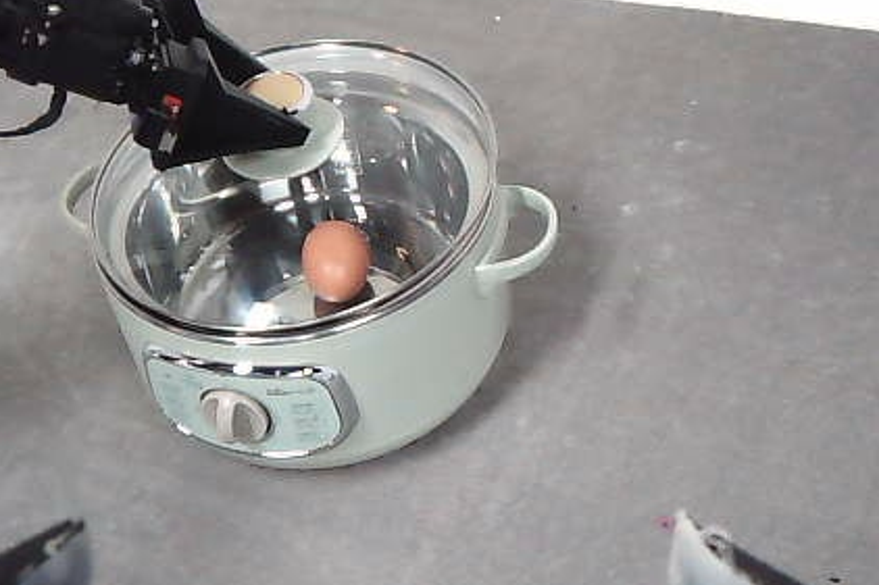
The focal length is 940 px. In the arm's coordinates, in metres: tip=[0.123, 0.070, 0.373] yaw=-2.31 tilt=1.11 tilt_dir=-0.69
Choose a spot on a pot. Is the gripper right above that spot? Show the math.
Pot: pixel (405, 390)
Spot straight below the gripper: below the picture
Offset right in the picture ≈ -0.023 m
Offset up in the picture ≈ 0.270 m
Picture right, in the arm's axes = (cos(yaw), sin(yaw)) = (cos(-2.31), sin(-2.31)) = (-0.674, -0.739)
Picture up, in the arm's axes = (-sin(yaw), cos(yaw)) = (0.739, -0.674)
Move = offset right × picture right + offset up × picture up = -0.023 × (-0.674, -0.739) + 0.270 × (0.739, -0.674) = (0.215, -0.165) m
New position = tip + move = (0.123, 0.070) + (0.215, -0.165) = (0.338, -0.095) m
Length of the move = √(0.215² + (-0.165)²) = 0.271 m
Lined up (within 0.02 m)? 0.271 ≥ 0.02, so no
